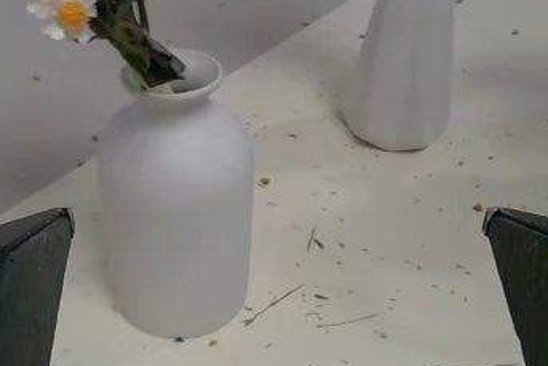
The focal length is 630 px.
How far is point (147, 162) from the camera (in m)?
0.268
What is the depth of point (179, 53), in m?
0.290
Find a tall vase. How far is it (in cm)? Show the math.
Pixel: (176, 152)
Endpoints: (101, 194), (251, 194)
Span in pixels = 251 - 101 = 150 px
Actual span ≈ 6.9 cm
Distance from the camera = focal length · actual span / span in pixels = 630 · 6.9 / 150 = 29.0 cm
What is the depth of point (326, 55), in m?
0.591
